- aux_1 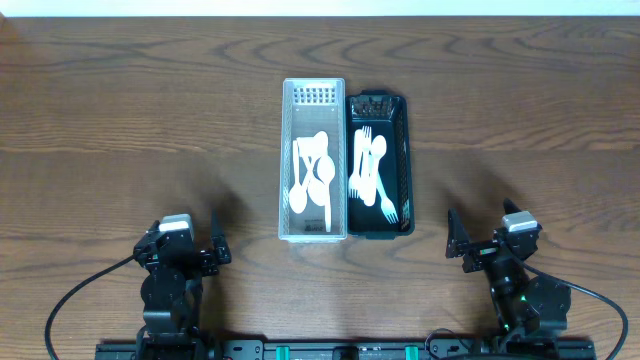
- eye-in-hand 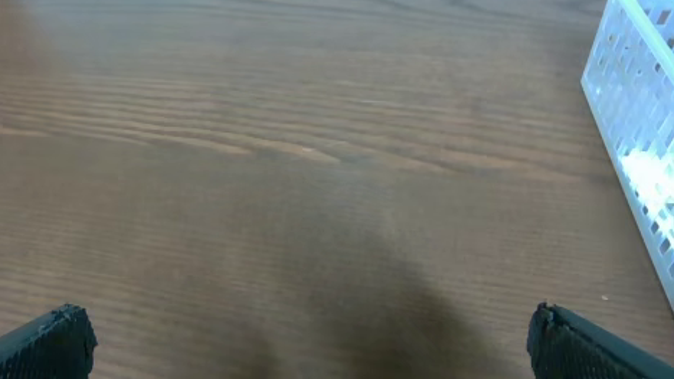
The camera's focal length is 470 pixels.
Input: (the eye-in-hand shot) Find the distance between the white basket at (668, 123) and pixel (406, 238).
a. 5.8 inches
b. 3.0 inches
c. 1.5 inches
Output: a
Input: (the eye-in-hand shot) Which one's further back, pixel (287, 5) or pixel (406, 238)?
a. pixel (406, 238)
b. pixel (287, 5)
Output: b
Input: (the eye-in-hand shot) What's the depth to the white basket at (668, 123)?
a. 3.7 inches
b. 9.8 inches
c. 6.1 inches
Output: b
